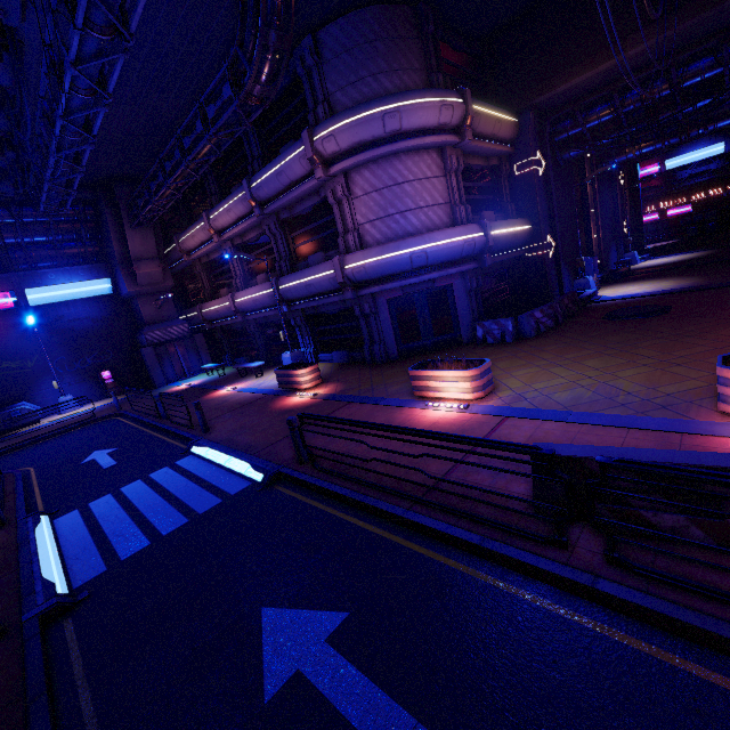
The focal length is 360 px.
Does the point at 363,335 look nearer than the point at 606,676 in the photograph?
No

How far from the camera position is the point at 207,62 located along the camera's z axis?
13.7 m

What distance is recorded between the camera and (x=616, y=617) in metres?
3.52

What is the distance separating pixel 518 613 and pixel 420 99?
47.6 ft

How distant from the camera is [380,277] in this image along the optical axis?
1412cm

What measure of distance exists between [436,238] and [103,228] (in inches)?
863

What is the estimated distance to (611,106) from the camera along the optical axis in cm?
1678

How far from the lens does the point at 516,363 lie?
1132cm

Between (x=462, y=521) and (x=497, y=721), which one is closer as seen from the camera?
(x=497, y=721)

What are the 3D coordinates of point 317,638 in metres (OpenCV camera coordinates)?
(-0.52, 3.03, 4.05)

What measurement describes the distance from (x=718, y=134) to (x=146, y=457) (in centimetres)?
5454

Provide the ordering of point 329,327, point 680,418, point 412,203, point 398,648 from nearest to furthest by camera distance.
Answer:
point 398,648 → point 680,418 → point 412,203 → point 329,327

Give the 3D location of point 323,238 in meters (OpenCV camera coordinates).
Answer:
(-1.89, -5.72, 16.58)

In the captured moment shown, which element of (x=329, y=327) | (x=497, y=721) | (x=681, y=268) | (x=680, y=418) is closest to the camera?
(x=497, y=721)

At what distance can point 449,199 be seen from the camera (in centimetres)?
1438

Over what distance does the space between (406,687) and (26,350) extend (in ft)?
95.6

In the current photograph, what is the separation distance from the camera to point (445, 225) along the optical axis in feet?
47.3

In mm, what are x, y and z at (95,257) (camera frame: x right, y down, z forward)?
(-18165, -7258, 24578)

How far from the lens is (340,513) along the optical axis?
6199mm

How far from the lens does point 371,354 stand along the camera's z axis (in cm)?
1605

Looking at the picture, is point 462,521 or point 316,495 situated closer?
point 462,521

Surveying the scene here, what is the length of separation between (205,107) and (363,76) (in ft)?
19.1

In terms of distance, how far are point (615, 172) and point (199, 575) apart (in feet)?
119
